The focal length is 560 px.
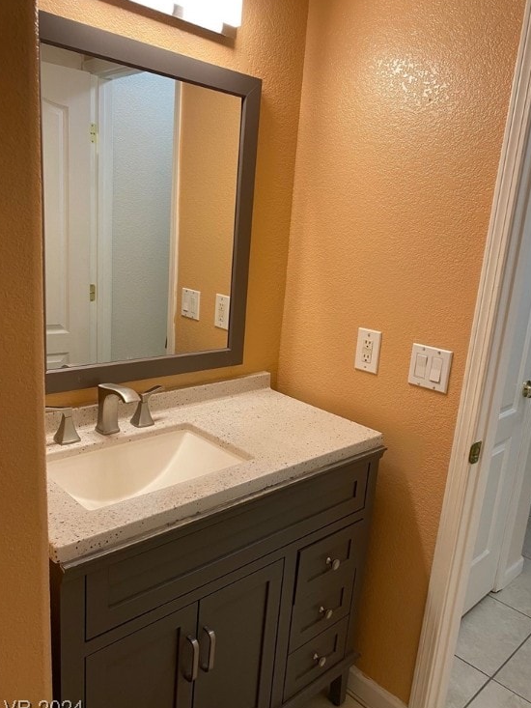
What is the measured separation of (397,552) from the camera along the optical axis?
1668 millimetres

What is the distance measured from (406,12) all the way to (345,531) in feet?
4.59

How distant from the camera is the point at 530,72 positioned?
125cm

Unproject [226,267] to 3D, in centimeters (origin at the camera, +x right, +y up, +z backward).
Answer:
(-12, 27, -173)

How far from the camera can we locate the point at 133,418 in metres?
1.50

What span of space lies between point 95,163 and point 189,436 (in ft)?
2.44

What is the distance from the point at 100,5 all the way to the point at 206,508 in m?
1.16

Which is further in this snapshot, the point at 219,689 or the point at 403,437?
the point at 403,437

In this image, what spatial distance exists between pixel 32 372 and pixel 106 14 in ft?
3.42

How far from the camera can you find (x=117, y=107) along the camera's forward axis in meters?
1.41

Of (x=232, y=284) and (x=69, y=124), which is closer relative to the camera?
(x=69, y=124)

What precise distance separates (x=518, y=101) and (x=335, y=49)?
625mm

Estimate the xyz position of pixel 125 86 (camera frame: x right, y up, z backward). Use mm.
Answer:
(-347, 664, -1402)

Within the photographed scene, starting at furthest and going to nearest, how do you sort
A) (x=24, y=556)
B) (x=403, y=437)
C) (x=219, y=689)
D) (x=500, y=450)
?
1. (x=500, y=450)
2. (x=403, y=437)
3. (x=219, y=689)
4. (x=24, y=556)

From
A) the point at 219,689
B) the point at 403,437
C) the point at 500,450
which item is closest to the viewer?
the point at 219,689

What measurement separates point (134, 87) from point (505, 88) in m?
0.90

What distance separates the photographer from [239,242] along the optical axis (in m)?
1.72

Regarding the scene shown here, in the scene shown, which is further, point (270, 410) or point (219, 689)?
point (270, 410)

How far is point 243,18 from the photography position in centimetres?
158

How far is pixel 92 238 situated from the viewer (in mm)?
1434

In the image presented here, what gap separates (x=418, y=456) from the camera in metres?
1.58

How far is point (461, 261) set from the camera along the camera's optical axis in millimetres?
1441

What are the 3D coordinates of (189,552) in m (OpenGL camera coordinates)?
(-0.16, -0.41, -1.16)
